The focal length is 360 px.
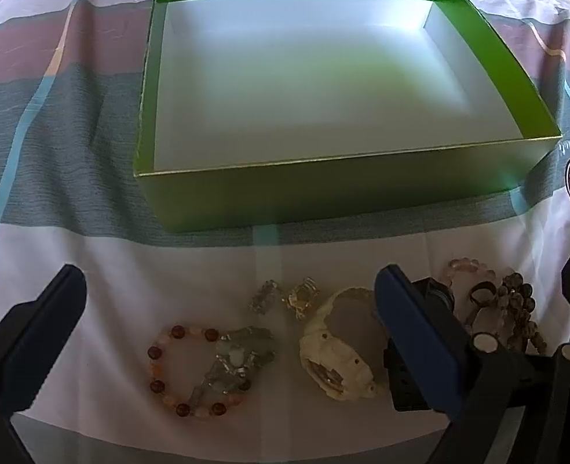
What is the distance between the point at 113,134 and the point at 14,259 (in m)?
0.121

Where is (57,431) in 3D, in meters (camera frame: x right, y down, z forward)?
(-0.126, 0.129, 0.158)

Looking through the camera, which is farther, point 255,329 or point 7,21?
point 7,21

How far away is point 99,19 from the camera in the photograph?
292 mm

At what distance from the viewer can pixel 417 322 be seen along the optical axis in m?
0.093

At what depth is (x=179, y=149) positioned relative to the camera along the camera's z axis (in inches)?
9.42

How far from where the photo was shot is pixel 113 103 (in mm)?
250

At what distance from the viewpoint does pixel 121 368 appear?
7.13 inches

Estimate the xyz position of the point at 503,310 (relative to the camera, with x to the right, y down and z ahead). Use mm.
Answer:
(155, 62, 215)

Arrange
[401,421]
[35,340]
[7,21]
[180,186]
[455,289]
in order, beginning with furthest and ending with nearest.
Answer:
[7,21] → [455,289] → [401,421] → [180,186] → [35,340]

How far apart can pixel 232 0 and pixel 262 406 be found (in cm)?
31.3

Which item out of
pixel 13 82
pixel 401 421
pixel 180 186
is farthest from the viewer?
pixel 13 82

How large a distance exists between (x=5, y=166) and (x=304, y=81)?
0.853 feet

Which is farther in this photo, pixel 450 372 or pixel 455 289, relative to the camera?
pixel 455 289

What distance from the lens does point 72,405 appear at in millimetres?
167

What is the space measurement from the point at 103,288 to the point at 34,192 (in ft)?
0.314

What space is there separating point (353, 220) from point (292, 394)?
115mm

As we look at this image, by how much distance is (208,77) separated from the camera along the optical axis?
268mm

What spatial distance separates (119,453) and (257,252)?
0.497 feet

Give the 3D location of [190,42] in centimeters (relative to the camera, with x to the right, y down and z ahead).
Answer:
(-8.3, -17.1, 28.2)

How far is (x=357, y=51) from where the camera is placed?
11.69 inches

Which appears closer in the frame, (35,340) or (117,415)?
(35,340)

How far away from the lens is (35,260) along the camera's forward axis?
19.6cm
